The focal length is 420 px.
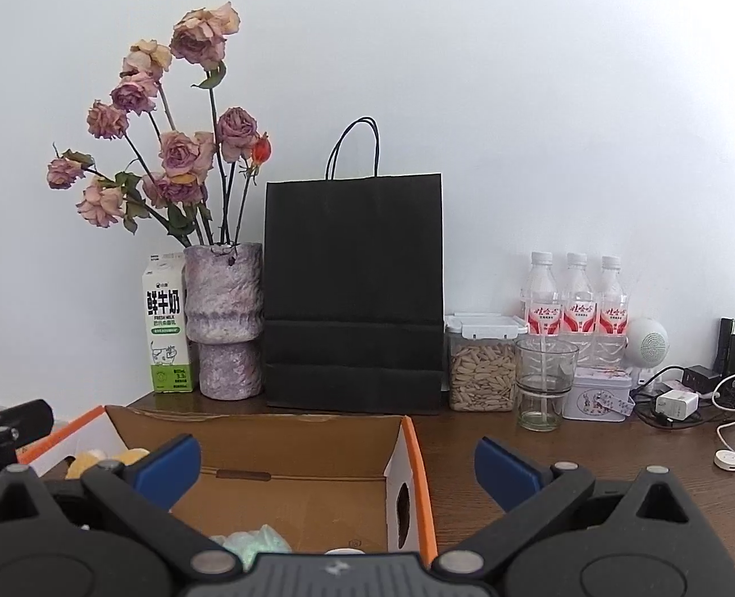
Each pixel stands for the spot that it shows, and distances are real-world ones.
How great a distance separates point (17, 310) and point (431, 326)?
1007 millimetres

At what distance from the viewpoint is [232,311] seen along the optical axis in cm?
59.7

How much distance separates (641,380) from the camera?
0.582 metres

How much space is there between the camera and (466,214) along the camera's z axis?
2.116 ft

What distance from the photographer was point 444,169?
64.1 cm

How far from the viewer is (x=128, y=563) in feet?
0.148

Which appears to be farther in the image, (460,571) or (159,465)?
(159,465)

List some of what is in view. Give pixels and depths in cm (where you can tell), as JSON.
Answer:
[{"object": "seed jar", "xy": [483, 366], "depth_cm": 56.2}, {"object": "white lid", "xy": [344, 551]}, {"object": "plush toy", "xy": [106, 459]}, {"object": "glass", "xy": [546, 383]}]

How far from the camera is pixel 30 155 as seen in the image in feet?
2.464

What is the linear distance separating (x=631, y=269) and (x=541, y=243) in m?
0.174

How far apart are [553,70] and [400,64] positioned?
0.855 ft

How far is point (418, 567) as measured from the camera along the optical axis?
0.052 meters

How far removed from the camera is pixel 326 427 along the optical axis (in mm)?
385

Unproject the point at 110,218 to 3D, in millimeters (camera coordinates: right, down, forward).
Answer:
(-365, -123, 520)

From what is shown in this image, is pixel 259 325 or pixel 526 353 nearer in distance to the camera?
pixel 526 353

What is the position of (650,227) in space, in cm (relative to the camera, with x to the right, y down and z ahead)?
(48.8, -13.2, 60.2)

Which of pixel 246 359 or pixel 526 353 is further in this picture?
pixel 246 359

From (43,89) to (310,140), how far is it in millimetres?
755
